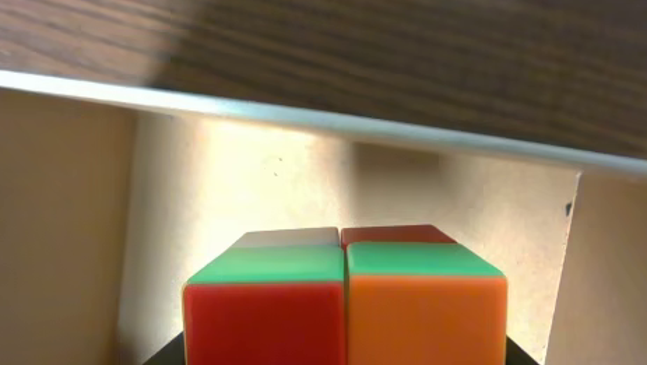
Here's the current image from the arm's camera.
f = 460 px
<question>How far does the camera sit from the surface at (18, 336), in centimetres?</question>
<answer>12.9 cm</answer>
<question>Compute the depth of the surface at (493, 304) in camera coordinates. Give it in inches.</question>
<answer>2.8 in</answer>
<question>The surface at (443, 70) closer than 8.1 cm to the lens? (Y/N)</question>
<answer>N</answer>
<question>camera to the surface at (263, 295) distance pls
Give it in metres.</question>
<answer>0.072 m</answer>
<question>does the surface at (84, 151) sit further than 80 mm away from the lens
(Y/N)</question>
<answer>Y</answer>
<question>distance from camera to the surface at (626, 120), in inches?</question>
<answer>6.9 in</answer>
